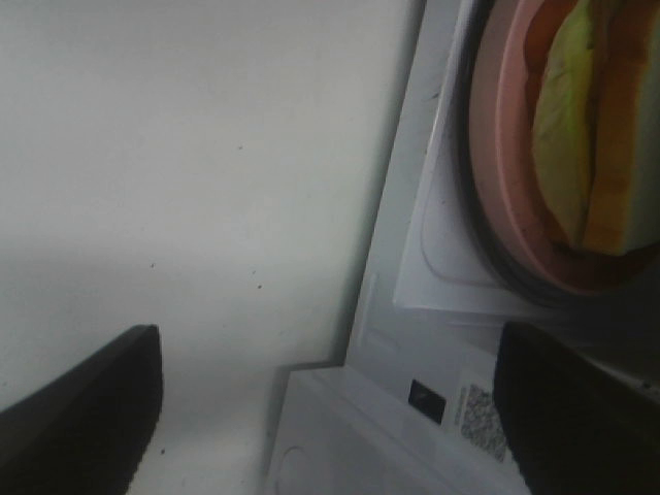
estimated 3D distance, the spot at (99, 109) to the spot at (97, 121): 5 mm.
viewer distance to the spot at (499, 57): 240 mm.
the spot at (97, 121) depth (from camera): 219 mm.
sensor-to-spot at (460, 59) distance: 263 mm.
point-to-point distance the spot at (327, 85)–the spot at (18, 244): 162 mm.
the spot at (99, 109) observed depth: 218 mm.
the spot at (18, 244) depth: 211 mm.
